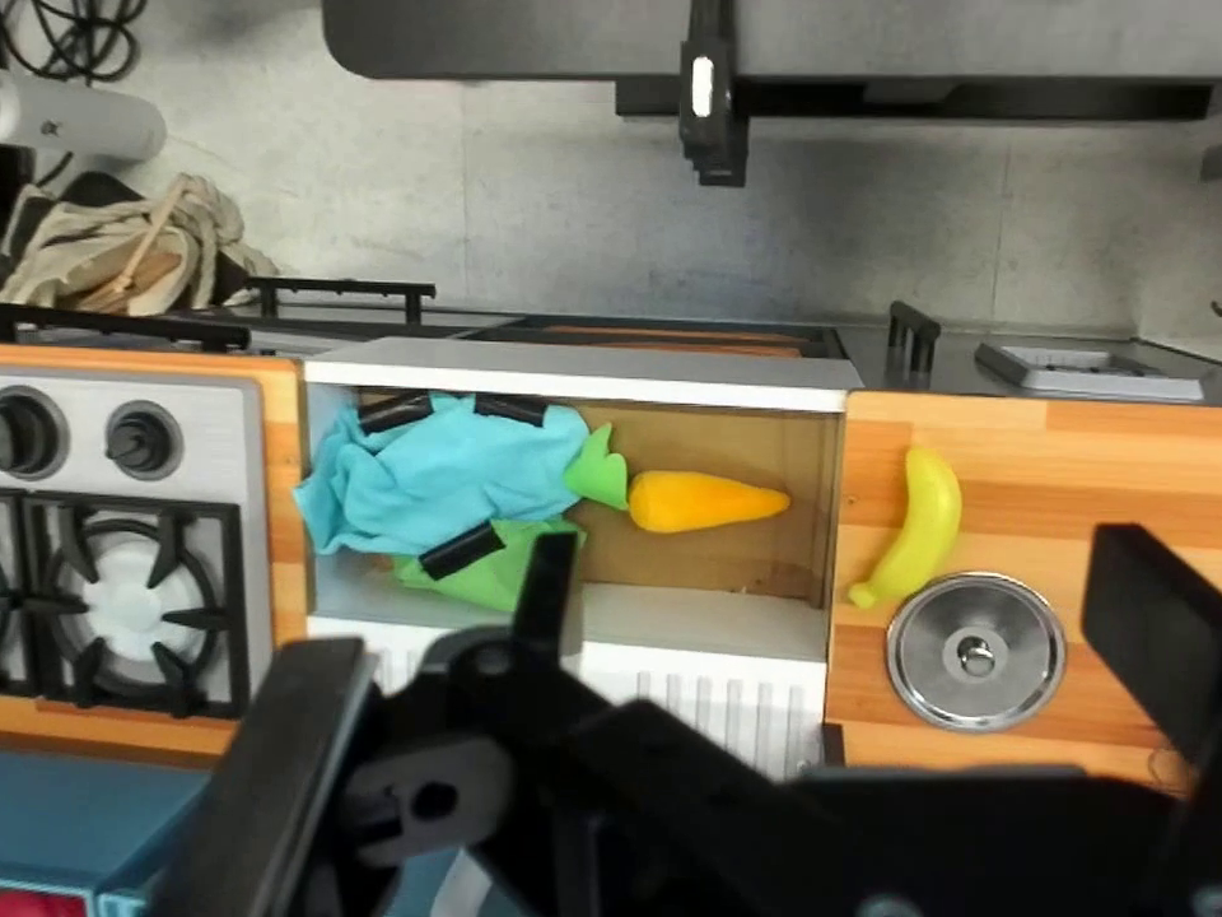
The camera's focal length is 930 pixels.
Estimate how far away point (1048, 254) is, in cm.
106.8
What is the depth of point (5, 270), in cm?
122.0
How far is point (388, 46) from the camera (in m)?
0.394
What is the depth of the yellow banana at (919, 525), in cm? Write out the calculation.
Physical span ≈ 8.9 cm
Edge pixels: (886, 605), (946, 463)
Span in the image = √((946 - 886)² + (605 - 463)²) = 154 px
Distance from the camera = focal length × physical span / span in the image = 930 × 8.9 / 154 = 53.7 cm
